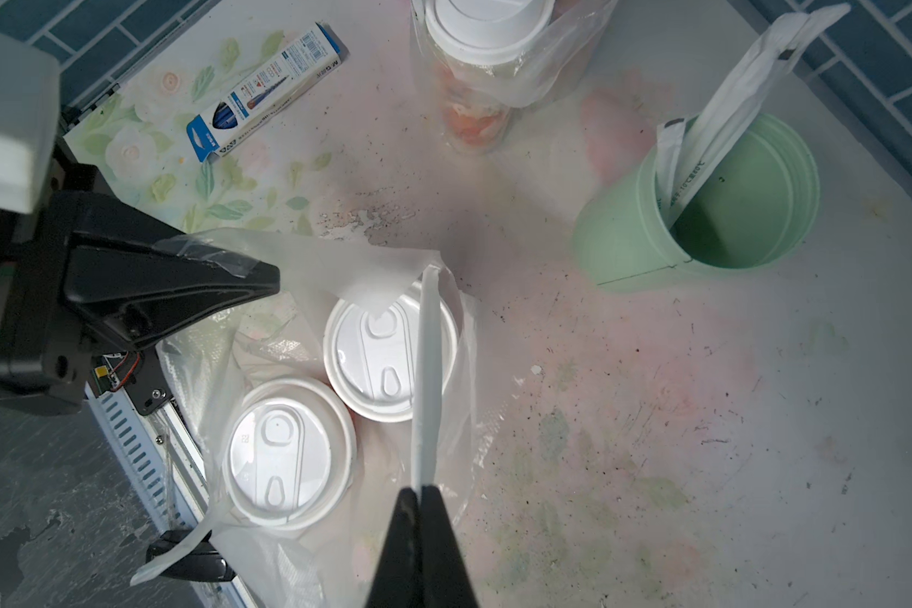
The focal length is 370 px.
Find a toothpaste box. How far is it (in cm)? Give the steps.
Position in the image: (302, 64)
Edge pixels: (194, 148), (331, 39)
Span in pixels = sqrt((331 - 194)**2 + (148 - 39)**2) = 175 px
Actual span ~ 20.4 cm
Distance = focal length * actual span / span in pixels = 370 * 20.4 / 175 = 43.1 cm
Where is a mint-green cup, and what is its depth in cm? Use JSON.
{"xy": [748, 218], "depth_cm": 29.9}
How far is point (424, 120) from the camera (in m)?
0.432
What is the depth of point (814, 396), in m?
0.376
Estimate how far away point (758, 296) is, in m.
0.388
